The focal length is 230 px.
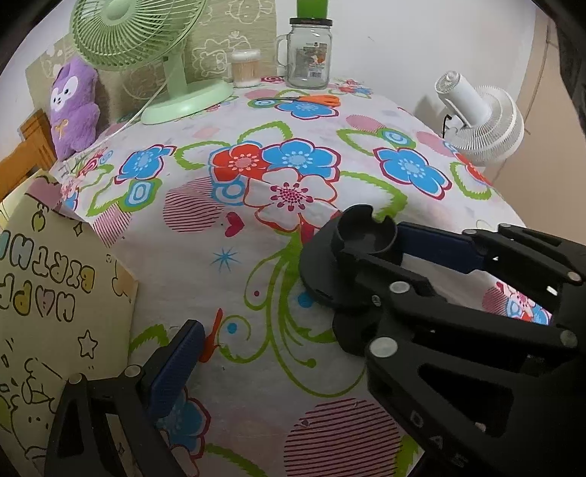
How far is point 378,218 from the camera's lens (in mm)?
159

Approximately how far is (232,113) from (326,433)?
0.348 metres

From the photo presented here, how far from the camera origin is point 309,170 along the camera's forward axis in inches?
7.58

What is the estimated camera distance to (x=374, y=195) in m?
0.174

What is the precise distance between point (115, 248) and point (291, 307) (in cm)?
14.3

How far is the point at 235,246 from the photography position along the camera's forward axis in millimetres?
144

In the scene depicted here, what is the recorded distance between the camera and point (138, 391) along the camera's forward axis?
0.055 metres

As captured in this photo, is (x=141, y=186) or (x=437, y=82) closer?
(x=141, y=186)

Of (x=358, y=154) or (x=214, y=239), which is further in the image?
(x=358, y=154)

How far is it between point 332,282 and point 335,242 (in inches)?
0.83

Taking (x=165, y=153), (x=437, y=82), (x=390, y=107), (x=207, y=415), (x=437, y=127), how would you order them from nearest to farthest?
(x=207, y=415)
(x=165, y=153)
(x=390, y=107)
(x=437, y=82)
(x=437, y=127)

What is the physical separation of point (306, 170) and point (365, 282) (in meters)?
0.129

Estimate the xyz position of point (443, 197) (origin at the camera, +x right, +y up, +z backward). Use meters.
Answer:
(0.137, 0.041, -0.180)

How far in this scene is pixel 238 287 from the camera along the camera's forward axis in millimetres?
127

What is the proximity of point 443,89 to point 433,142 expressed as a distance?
0.365 meters

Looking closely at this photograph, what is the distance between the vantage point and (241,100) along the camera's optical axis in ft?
1.041

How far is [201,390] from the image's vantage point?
0.090m

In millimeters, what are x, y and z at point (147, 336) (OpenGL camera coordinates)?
(-84, -54, -106)

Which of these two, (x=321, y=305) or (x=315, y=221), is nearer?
(x=321, y=305)

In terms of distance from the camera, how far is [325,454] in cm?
7.2

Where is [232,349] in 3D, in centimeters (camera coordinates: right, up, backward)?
(-3.1, -5.5, -10.5)

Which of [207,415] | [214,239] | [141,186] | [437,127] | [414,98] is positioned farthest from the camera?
[437,127]

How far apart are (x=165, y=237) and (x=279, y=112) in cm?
22.2
